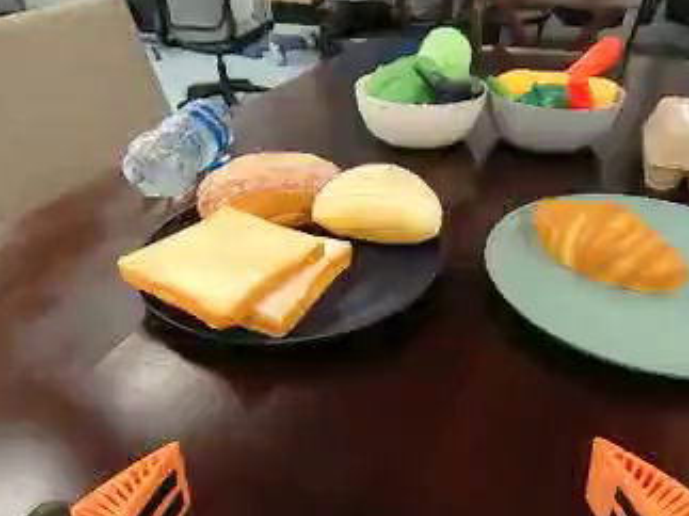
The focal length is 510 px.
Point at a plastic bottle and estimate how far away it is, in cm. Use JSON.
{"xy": [178, 148], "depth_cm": 52.6}
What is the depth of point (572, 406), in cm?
32.0
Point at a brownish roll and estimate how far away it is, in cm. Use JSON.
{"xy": [265, 188], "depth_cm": 45.3}
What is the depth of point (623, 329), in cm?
36.5
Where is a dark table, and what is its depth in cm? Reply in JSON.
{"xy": [389, 442], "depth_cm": 29.8}
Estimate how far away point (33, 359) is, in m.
0.351
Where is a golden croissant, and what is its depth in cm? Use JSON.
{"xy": [613, 246], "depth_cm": 40.5}
